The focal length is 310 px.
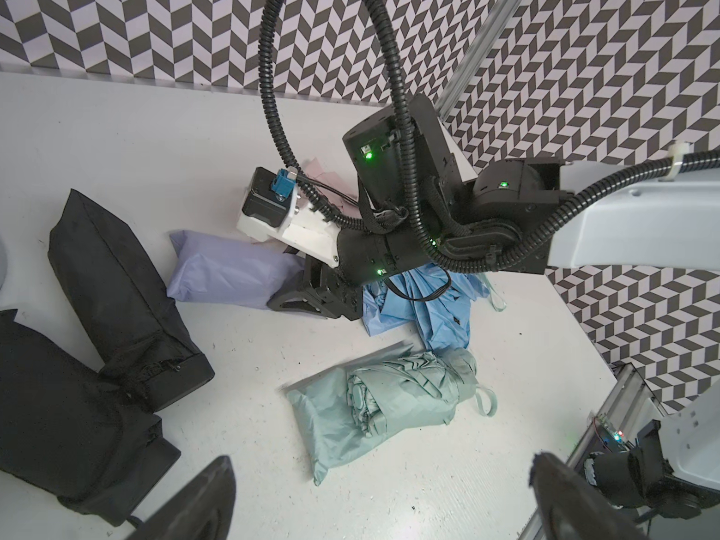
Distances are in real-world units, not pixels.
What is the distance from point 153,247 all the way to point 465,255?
325 millimetres

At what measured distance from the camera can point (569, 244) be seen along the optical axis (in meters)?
0.21

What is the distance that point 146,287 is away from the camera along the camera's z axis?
285 mm

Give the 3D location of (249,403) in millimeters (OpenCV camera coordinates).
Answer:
(-109, 126, 304)

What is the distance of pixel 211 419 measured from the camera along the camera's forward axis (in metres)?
0.29

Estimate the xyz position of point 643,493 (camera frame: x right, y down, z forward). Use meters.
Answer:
(0.342, 0.252, 0.348)

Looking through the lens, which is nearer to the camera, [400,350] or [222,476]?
[222,476]

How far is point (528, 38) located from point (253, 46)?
1.846 ft

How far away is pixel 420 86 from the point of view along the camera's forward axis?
77.2 cm

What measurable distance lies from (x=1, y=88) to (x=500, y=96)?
2.754 ft

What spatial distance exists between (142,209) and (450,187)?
33.9 cm

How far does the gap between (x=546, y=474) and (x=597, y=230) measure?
181mm

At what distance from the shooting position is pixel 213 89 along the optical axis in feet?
1.71

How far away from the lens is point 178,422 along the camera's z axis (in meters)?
0.28

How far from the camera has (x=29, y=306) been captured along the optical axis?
27.7 cm

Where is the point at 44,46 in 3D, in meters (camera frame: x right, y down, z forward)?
(-0.374, -0.247, 0.397)

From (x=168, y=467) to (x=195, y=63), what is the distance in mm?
509

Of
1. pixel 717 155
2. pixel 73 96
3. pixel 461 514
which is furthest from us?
pixel 73 96

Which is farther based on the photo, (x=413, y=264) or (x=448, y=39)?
(x=448, y=39)

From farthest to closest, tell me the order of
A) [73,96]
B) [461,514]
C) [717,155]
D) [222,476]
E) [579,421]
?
[579,421] → [73,96] → [461,514] → [717,155] → [222,476]

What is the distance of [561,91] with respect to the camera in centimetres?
64.5

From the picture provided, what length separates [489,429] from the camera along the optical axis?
40.3 cm

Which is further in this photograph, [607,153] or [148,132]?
[607,153]
